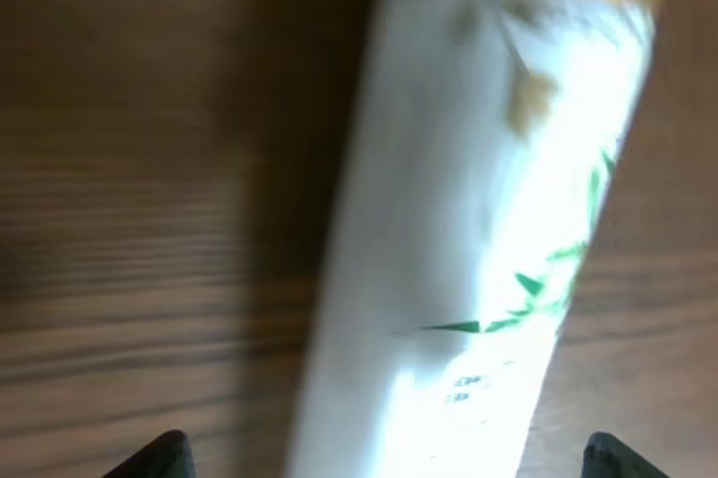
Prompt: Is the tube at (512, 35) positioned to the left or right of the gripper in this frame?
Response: right

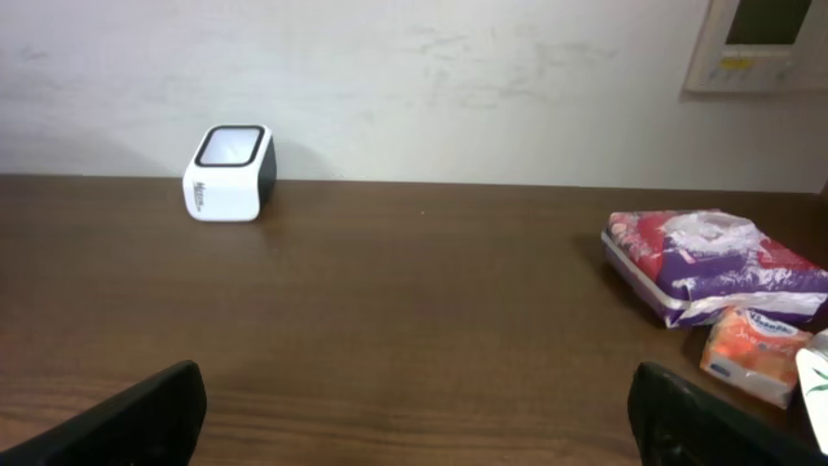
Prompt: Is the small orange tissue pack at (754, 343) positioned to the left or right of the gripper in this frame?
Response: right

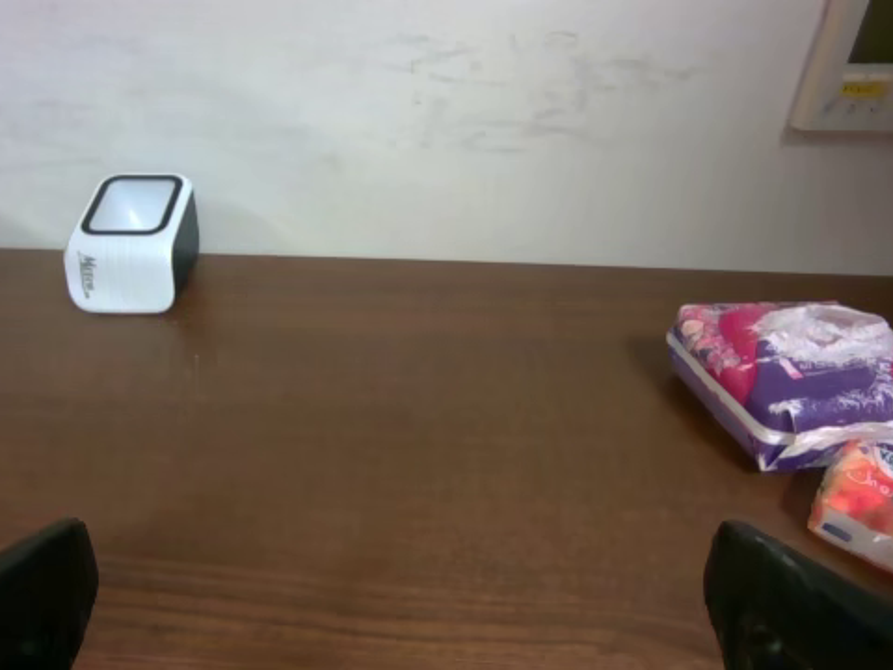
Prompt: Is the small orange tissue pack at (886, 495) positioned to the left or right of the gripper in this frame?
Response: right

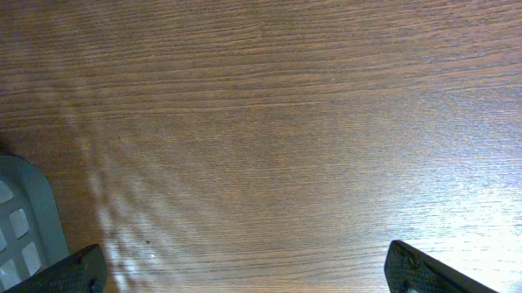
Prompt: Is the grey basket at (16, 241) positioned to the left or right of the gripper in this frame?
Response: left

